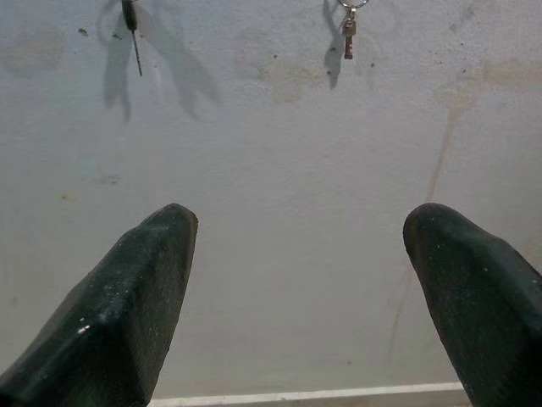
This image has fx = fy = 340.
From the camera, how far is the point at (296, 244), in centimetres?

approximately 55.3 centimetres

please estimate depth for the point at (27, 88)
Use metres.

approximately 0.397 metres

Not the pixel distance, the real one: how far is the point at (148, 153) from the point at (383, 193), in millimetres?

approximately 340 millimetres

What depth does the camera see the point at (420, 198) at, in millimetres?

approximately 521 millimetres

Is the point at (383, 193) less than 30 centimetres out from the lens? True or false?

false

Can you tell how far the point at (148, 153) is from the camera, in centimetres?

approximately 45.0 centimetres

